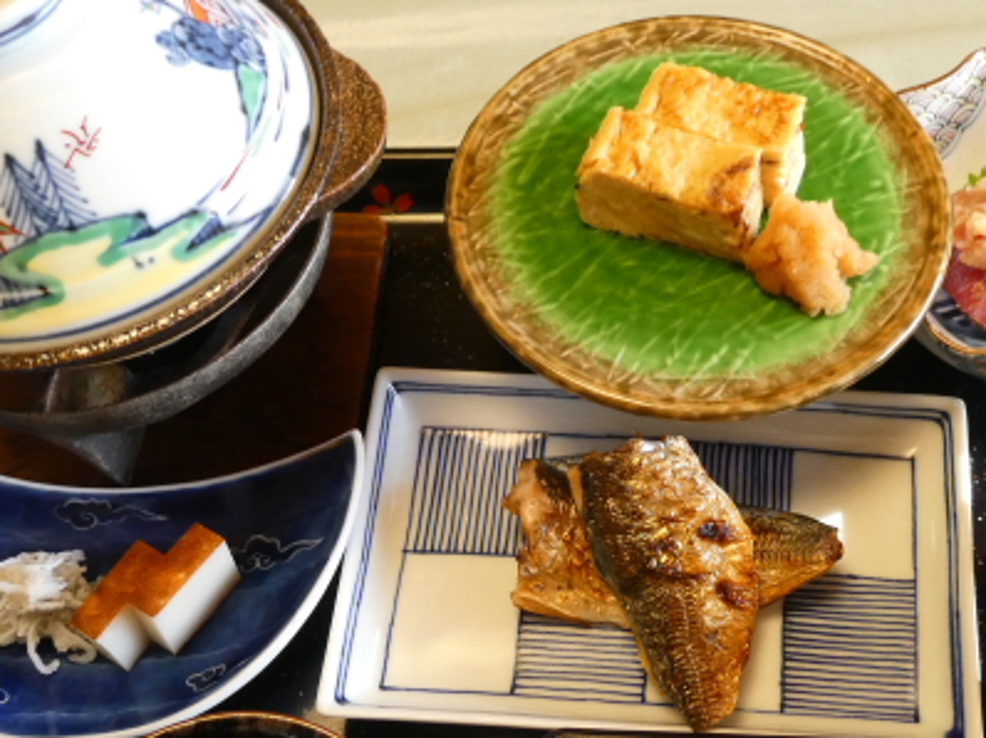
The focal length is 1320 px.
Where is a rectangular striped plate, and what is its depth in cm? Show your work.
Position in the image: (598, 672)
Edge pixels: (345, 563), (969, 578)
Span in the image = √((969 − 345)² + (578 − 563)²) = 624 px
True span ≈ 20.0 cm
Distance = focal length × true span ÷ span in the image = 1320 × 20.0 ÷ 624 = 42.3 cm
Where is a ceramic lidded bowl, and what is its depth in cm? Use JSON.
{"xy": [53, 139], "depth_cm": 33.9}
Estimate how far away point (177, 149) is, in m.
0.354
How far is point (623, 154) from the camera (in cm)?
41.6
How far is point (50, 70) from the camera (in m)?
0.336
